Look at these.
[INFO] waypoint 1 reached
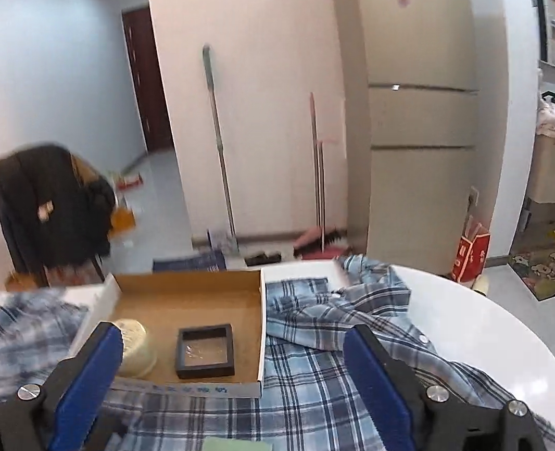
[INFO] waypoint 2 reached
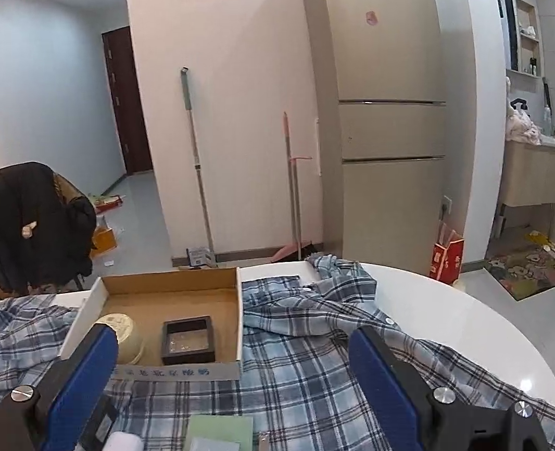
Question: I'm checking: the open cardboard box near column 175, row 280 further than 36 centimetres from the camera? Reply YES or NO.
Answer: YES

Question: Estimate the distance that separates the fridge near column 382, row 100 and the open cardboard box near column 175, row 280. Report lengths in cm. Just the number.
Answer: 112

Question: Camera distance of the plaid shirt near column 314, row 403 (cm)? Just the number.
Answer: 31

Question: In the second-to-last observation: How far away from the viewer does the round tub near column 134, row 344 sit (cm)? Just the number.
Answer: 33

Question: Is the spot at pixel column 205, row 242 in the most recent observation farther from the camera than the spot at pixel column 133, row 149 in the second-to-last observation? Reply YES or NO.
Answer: NO

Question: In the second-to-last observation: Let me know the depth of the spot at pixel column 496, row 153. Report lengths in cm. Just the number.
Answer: 132

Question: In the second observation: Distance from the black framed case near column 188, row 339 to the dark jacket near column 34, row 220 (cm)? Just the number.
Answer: 133

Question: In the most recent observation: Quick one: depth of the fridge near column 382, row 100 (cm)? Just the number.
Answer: 120

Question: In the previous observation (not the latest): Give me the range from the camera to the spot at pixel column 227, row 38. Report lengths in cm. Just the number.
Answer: 142

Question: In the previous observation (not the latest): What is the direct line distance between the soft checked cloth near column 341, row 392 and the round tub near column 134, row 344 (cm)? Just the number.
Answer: 24

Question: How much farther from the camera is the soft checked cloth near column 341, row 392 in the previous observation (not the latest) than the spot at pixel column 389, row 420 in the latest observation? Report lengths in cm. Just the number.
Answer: 24

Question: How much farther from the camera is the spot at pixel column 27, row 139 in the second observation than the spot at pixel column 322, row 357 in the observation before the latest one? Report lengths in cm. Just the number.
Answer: 162

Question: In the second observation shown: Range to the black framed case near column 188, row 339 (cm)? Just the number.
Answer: 40

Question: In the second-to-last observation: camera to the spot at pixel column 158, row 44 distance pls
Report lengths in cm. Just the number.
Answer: 140

